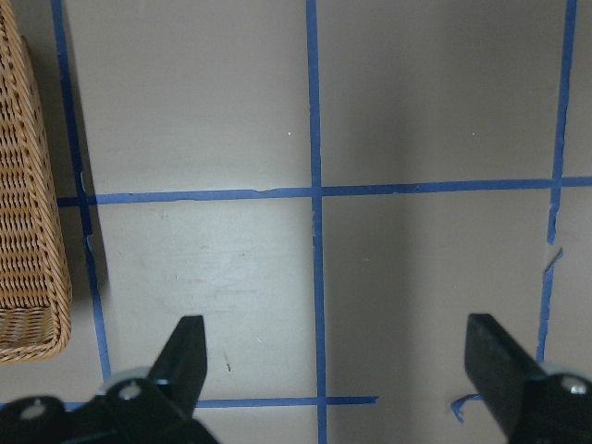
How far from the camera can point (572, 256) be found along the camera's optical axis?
0.44 metres

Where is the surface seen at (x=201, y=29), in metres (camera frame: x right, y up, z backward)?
(-0.095, 0.178, -0.402)

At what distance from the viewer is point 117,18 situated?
40.1 cm

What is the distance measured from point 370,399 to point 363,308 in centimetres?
10.8

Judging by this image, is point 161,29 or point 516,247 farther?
point 516,247

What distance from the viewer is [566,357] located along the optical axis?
46.6cm

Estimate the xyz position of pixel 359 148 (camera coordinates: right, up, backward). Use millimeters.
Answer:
(54, 70, -423)

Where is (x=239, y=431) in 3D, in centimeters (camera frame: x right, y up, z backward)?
(-7.3, -23.9, -49.0)

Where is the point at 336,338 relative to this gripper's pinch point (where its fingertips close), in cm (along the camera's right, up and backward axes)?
(2.4, -8.8, -30.5)

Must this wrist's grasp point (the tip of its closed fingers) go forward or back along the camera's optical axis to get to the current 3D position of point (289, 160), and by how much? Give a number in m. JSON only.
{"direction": "forward", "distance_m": 0.267}

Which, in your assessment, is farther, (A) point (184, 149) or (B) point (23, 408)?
(A) point (184, 149)

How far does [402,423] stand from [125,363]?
315mm

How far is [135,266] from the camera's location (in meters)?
0.45

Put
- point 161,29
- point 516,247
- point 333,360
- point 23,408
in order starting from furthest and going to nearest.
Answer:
point 333,360 → point 516,247 → point 161,29 → point 23,408

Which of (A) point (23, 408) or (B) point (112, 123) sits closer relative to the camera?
(A) point (23, 408)

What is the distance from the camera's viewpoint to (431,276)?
44.9cm

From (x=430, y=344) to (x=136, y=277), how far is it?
32.0 cm

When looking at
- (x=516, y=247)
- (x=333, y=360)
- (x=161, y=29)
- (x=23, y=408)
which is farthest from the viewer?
(x=333, y=360)

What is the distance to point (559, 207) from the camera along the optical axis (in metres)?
0.43

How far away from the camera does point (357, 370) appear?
472 millimetres

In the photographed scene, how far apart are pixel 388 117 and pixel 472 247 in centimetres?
15.8

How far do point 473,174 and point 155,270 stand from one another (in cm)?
33.7

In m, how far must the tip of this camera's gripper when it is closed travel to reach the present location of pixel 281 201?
0.28

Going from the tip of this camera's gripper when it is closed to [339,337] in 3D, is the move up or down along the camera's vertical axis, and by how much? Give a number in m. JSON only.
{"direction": "down", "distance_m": 0.086}

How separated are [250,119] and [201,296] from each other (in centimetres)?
19.0

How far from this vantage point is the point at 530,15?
396 mm

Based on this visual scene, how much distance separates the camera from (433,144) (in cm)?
42.1
